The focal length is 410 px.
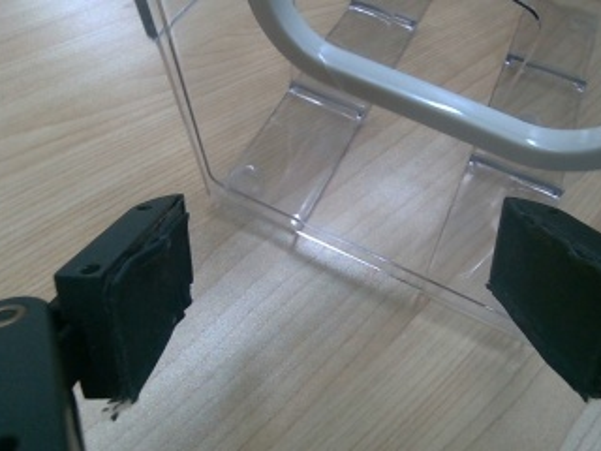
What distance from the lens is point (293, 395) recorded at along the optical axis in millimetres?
146

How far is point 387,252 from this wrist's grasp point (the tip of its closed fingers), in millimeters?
74

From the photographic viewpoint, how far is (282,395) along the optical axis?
0.146 m

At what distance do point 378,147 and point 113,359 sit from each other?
0.158 meters

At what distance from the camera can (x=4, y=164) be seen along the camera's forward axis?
0.617 ft

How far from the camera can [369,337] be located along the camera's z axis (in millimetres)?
157

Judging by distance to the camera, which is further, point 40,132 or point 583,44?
point 583,44

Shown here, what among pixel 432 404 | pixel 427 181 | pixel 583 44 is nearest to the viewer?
pixel 432 404

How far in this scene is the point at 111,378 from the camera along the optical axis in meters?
0.074

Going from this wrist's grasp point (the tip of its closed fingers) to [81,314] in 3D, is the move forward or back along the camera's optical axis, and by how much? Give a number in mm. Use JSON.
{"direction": "back", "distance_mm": 36}

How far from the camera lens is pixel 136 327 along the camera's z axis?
0.078 meters

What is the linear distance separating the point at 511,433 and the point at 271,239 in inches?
4.58

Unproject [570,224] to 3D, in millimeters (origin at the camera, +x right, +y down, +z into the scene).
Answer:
(58, 0, 85)

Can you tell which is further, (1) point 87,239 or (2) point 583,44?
(2) point 583,44

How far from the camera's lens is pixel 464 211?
0.605 ft

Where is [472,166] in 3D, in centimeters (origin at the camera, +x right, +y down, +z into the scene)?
(8.5, -2.9, 19.6)

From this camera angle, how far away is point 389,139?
0.664ft

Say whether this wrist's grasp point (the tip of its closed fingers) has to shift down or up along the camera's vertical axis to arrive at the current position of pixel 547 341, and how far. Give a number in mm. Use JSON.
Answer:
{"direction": "down", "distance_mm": 29}

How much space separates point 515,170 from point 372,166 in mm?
72

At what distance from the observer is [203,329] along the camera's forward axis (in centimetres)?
15.6

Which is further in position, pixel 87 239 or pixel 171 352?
pixel 87 239

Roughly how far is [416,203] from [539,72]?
0.125 meters

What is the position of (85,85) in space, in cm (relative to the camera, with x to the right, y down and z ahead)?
(-10.9, -7.1, 21.1)

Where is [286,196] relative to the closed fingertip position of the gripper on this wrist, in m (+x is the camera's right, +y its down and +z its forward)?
(-0.015, -0.009, 0.077)

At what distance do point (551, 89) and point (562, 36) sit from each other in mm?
51

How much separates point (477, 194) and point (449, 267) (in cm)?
4.2

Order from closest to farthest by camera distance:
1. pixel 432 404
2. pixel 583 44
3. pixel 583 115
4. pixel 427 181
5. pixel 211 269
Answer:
pixel 432 404 < pixel 211 269 < pixel 427 181 < pixel 583 115 < pixel 583 44
